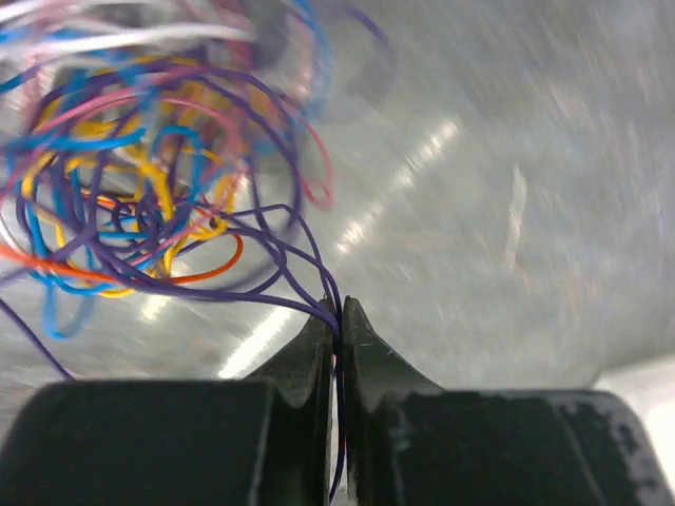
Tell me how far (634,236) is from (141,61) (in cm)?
27.0

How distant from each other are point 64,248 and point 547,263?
241 millimetres

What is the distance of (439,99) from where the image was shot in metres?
0.153

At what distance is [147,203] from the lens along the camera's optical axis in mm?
148

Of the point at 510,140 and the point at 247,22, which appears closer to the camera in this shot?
the point at 247,22

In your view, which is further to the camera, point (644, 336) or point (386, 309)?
point (644, 336)

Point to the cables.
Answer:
(137, 179)

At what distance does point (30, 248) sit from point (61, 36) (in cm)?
7.9

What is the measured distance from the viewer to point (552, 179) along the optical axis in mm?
196

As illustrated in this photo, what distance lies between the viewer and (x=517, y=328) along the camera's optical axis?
28.8 centimetres

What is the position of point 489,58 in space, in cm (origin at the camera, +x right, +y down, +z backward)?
(5.2, -7.0, -14.7)

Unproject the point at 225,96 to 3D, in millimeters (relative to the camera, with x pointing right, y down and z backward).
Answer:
(-38, -51, -132)

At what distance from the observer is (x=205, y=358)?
0.730 feet

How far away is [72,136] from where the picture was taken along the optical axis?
12.7 cm

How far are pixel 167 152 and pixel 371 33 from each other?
0.078m

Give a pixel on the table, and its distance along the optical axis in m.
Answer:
[475,264], 0.226 m

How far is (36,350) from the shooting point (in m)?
0.188

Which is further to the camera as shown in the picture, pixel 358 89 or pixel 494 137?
pixel 494 137

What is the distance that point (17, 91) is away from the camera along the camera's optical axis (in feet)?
0.385
